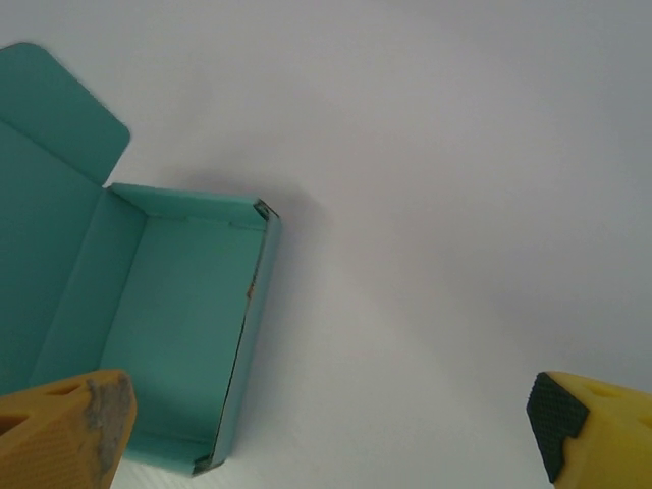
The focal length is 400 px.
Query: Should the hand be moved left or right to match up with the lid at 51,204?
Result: From what I can see, left.
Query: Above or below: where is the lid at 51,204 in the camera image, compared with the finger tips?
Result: In the camera image, the lid at 51,204 is above the finger tips.
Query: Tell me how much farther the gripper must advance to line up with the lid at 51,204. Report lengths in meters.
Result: Approximately 0.126m.
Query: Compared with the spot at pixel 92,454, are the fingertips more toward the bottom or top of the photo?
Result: The fingertips are nearer the top of the photo than the spot at pixel 92,454.
